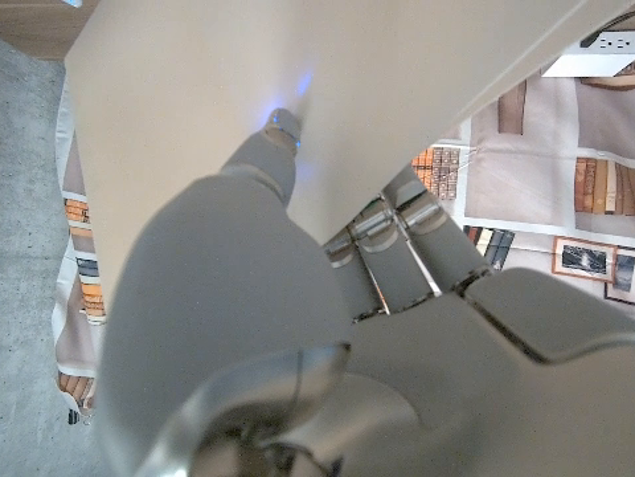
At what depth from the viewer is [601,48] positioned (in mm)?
560

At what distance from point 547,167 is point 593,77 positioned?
8.55 inches

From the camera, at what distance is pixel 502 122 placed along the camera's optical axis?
2.084 feet

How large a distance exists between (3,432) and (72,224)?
1.854 feet

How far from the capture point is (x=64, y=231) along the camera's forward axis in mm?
969

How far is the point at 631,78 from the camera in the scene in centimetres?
60.2

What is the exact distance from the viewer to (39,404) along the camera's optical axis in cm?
92.0

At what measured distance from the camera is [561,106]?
2.033ft

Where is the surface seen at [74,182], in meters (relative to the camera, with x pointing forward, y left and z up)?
(0.827, 0.654, 0.138)

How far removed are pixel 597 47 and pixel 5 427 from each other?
65.12 inches

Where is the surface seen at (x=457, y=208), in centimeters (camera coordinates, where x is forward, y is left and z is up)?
(64.0, -31.0, 6.0)

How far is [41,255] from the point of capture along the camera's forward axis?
90.9 centimetres

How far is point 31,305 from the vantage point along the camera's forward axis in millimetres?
886

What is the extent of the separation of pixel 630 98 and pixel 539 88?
0.181 meters

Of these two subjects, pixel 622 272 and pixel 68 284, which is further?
pixel 68 284

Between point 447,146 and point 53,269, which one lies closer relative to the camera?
point 447,146

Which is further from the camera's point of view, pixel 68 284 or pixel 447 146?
pixel 68 284

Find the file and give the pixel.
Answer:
(307,92)
